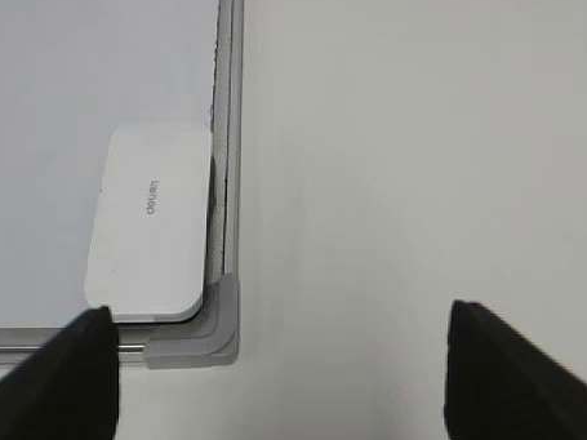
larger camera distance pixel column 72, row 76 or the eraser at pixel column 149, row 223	pixel column 72, row 76
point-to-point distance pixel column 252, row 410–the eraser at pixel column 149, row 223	11.2 cm
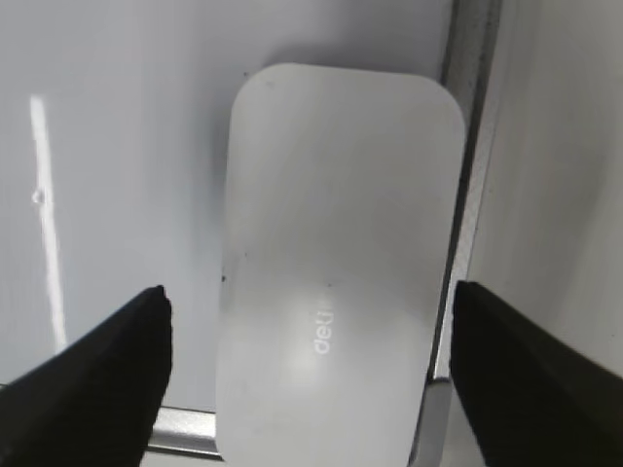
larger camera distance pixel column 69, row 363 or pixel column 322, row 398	pixel column 322, row 398
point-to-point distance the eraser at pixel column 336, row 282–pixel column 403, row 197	3.1 cm
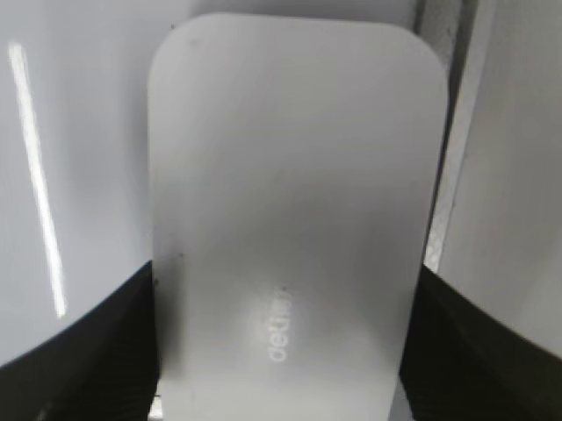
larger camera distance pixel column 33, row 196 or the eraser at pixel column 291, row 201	pixel column 33, row 196
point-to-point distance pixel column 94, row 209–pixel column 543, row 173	13.7 cm
